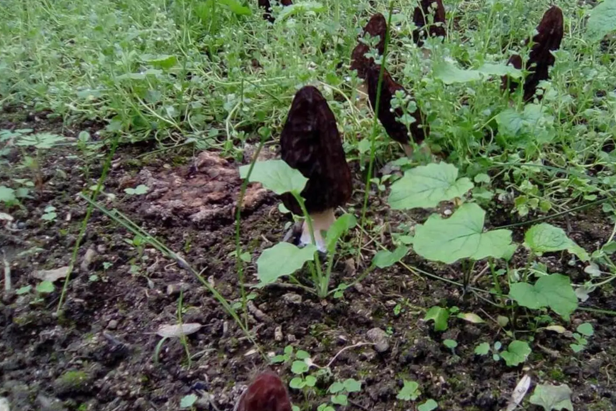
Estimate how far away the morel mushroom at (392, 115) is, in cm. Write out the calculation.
Endpoints: (366, 70), (421, 144)
True size ≈ 6.6 cm
Size in the image = √((421 - 366)² + (144 - 70)²) = 92 px
Focal length ≈ 590 px
Distance from the camera = focal length · true size / size in the image = 590 · 6.6 / 92 = 42.3 cm
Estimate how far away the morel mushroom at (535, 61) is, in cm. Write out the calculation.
Endpoints: (561, 10), (503, 88)
True size ≈ 7.8 cm
Size in the image = √((561 - 503)² + (88 - 10)²) = 97 px
Distance from the camera = focal length · true size / size in the image = 590 · 7.8 / 97 = 47.4 cm
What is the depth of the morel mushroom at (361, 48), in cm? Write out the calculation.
Endpoints: (384, 17), (357, 74)
True size ≈ 5.3 cm
Size in the image = √((384 - 357)² + (74 - 17)²) = 63 px
Distance from the camera = focal length · true size / size in the image = 590 · 5.3 / 63 = 49.6 cm
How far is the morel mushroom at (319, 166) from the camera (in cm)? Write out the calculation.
Endpoints: (314, 86), (317, 249)
True size ≈ 9.6 cm
Size in the image = √((317 - 314)² + (249 - 86)²) = 163 px
Distance from the camera = focal length · true size / size in the image = 590 · 9.6 / 163 = 34.7 cm
